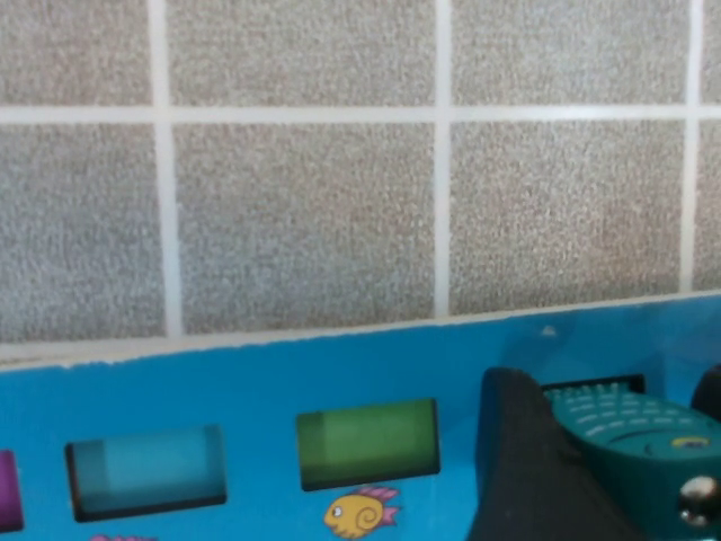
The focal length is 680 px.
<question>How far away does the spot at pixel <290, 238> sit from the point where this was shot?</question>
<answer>Around 12.4 cm.</answer>
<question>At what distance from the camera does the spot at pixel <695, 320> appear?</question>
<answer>Its depth is about 12.4 cm.</answer>
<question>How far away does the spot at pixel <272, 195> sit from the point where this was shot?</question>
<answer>The depth is 12.2 cm.</answer>
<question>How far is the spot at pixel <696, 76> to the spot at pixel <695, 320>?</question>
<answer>Looks like 4.6 cm.</answer>
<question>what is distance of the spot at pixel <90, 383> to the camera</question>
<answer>Maybe 11.1 cm.</answer>
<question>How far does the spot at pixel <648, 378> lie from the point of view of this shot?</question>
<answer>It's about 12.4 cm away.</answer>
